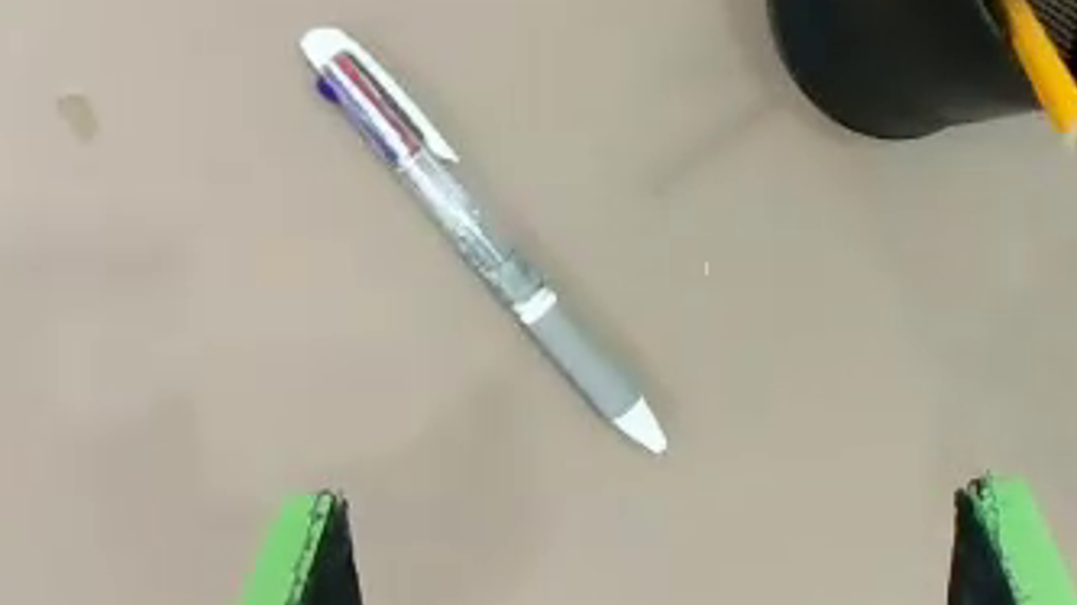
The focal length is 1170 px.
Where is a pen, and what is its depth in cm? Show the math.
Location: (354, 79)
Endpoints: (311, 33), (665, 445)
Size in the image = sqrt((665 - 311)**2 + (445 - 33)**2) = 543 px
True size ~ 14.0 cm
Distance = focal length * true size / size in the image = 1170 * 14.0 / 543 = 30.2 cm
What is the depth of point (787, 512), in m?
0.322
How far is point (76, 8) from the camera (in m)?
0.269
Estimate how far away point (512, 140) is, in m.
0.302
